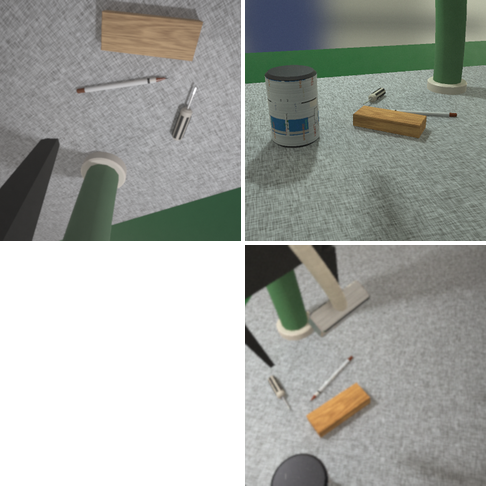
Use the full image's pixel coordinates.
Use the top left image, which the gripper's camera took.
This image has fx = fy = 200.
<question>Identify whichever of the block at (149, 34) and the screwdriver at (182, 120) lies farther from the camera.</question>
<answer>screwdriver</answer>
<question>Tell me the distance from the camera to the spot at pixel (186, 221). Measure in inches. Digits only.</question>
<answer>67.4</answer>
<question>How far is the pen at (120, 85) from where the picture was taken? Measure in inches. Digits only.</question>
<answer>11.6</answer>
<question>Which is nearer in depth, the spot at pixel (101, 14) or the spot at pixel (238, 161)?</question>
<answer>spot at pixel (101, 14)</answer>
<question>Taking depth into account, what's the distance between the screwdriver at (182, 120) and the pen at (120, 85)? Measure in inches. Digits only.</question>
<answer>4.3</answer>
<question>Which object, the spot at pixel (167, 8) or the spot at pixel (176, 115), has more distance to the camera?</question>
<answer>spot at pixel (176, 115)</answer>
